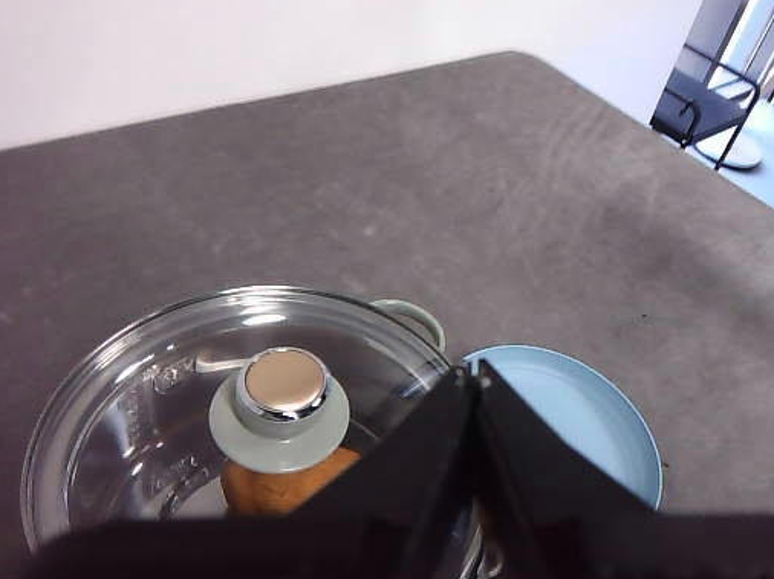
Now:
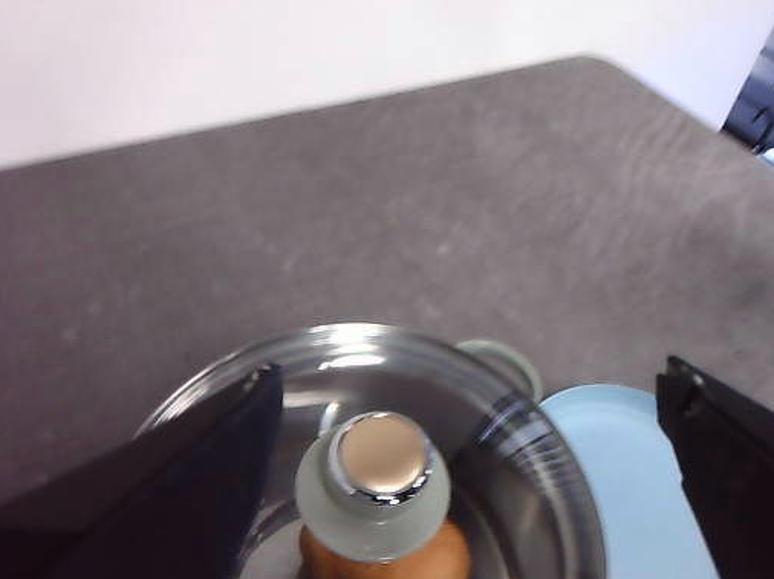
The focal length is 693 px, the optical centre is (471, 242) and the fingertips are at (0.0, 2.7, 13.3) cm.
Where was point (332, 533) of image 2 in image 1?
[244, 452]
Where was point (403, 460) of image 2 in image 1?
[303, 384]
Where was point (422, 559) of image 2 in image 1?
[325, 474]
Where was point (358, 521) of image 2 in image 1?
[266, 441]
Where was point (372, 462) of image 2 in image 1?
[276, 386]
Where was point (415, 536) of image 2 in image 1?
[317, 451]
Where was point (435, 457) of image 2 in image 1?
[333, 384]
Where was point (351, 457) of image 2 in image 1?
[257, 383]
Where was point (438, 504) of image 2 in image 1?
[338, 424]
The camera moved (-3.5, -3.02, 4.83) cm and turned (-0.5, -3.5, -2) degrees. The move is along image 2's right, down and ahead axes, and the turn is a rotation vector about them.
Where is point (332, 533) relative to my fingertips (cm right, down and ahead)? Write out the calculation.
Same point in image 1: (244, 452)
Lens distortion: small
With the camera's turn undone = (244, 452) rotated by (0.5, 3.5, 2) degrees = (284, 435)
Parallax in y = 435 - 533 = -98 px
Pixels from centre = 435 - 242 = 193 px
Depth = (focal length * move down - pixels from centre * move ahead) / parallax = (693 * (-3.02) - 193 * 4.83) / (-98) = (-2092.86 - 932.19) / (-98) = -3025.05 / (-98) = 30.9 cm
Right of the camera = (x - centre x) * depth / focal length = (332 - 471) * 30.9 / 693 = -6.2 cm
Down from the camera = (y - centre y) * depth / focal length = (533 - 242) * 30.9 / 693 = 13.0 cm
Offset = (right, down, depth) - fingertips = (-6.2, 13.0, 30.9) - (0.0, 2.7, 13.3) = (-6.2, 10.3, 17.6) cm
Between the fingers? no
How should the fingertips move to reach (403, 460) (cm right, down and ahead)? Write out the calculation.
Same point in image 1: (303, 384)
Lens distortion: small
With the camera's turn undone = (303, 384) rotated by (0.5, 3.5, 2) degrees = (343, 371)
Parallax in y = 371 - 460 = -89 px
Pixels from centre = 371 - 242 = 129 px
Depth = (focal length * move down - pixels from centre * move ahead) / parallax = (693 * (-3.02) - 129 * 4.83) / (-89) = (-2092.86 - 623.07) / (-89) = -2715.93 / (-89) = 30.5 cm
Right of the camera = (x - centre x) * depth / focal length = (403 - 471) * 30.5 / 693 = -3.0 cm
Down from the camera = (y - centre y) * depth / focal length = (460 - 242) * 30.5 / 693 = 9.6 cm
Offset = (right, down, depth) - fingertips = (-3.0, 9.6, 30.5) - (0.0, 2.7, 13.3) = (-3.0, 6.9, 17.2) cm
Between the fingers? no
